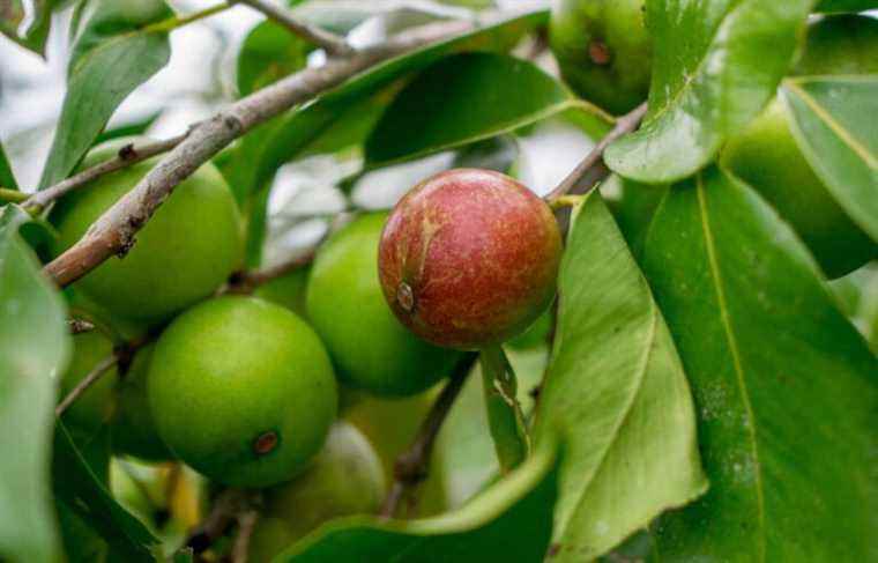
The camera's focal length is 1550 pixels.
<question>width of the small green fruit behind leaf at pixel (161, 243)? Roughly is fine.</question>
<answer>0.03 metres</answer>
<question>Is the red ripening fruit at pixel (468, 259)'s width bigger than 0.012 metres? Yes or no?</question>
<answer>yes</answer>
